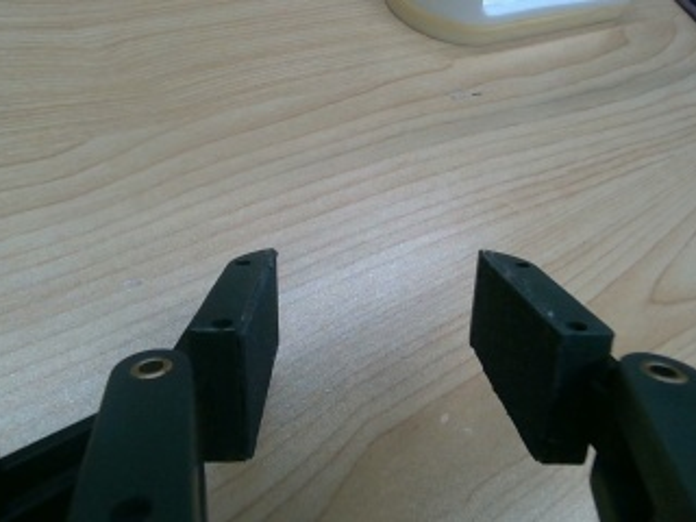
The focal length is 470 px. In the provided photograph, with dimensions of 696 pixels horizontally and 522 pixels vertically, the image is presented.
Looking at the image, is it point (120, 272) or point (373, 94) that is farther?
point (373, 94)

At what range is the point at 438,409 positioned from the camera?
122 mm

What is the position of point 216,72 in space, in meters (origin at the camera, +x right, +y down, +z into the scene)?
(-0.050, -0.072, 0.178)

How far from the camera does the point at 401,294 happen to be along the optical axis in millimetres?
139

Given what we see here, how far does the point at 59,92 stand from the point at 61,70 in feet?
0.04

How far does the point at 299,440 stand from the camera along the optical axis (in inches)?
4.33

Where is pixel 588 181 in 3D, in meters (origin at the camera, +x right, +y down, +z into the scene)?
(0.094, -0.031, 0.187)

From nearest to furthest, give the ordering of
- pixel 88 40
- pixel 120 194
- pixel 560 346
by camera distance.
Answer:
pixel 560 346 < pixel 120 194 < pixel 88 40

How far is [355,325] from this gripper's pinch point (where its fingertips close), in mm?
19

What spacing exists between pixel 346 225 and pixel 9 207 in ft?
0.32

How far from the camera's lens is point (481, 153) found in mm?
183

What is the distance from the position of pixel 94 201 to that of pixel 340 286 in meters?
0.08

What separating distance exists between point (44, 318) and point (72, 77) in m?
0.10

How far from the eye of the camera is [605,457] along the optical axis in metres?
0.07

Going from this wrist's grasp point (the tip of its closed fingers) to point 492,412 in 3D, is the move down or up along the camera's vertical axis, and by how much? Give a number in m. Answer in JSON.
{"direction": "down", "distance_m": 0.032}

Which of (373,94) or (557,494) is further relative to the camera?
(373,94)

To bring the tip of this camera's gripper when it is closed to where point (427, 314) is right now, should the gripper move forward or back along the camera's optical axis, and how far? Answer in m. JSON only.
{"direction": "forward", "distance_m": 0.023}

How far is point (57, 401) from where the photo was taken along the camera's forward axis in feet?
0.34

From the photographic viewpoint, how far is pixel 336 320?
0.13 meters

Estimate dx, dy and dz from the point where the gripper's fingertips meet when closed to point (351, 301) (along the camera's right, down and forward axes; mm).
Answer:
(-5, 4, 20)

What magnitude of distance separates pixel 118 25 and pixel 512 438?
0.20m

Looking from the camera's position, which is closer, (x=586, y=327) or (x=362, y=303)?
(x=586, y=327)

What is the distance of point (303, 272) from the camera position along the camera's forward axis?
0.14m

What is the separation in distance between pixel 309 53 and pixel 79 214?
0.383 feet

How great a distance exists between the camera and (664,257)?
17.2cm

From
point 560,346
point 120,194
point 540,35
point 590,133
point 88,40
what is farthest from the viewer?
point 540,35

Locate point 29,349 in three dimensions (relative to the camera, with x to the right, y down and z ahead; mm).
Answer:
(-75, 21, 108)
